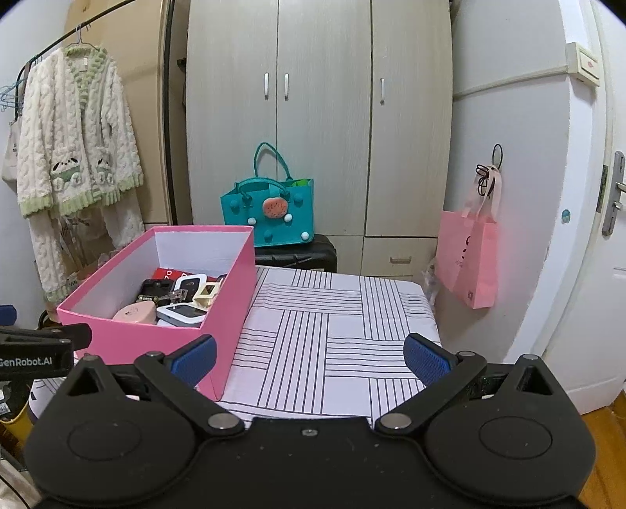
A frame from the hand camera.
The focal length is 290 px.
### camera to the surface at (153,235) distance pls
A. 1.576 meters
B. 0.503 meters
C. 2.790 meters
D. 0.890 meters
B

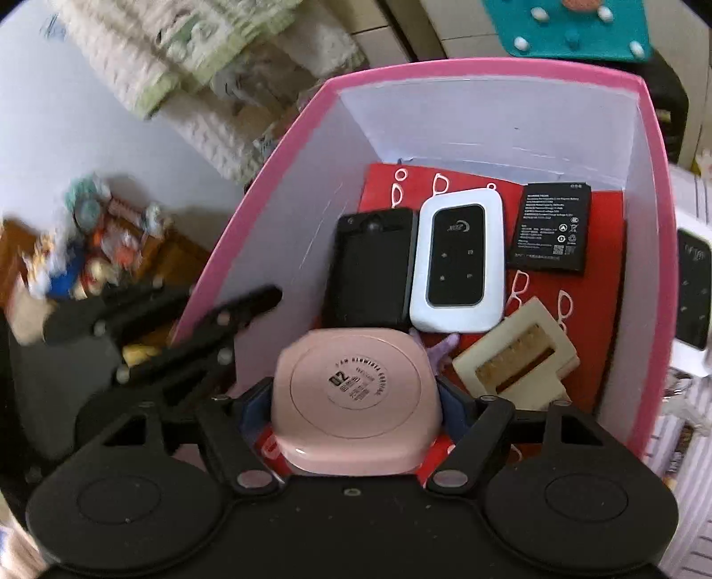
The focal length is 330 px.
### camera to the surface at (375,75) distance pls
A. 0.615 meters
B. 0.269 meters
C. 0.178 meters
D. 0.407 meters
C

